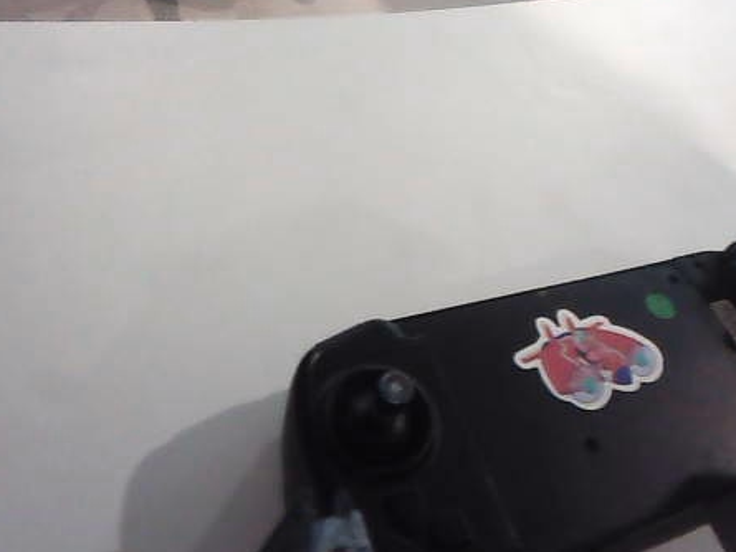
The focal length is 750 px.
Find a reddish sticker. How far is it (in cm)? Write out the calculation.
Pixel: (586, 359)
Endpoints: (538, 336), (639, 386)
Apparent span = √((639 - 538)² + (386 - 336)²) = 113 px
True span ≈ 3.7 cm
Distance from the camera = focal length · true span / apparent span = 750 · 3.7 / 113 = 24.6 cm
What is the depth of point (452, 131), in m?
0.354
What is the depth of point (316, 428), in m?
0.207
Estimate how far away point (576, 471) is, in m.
0.227
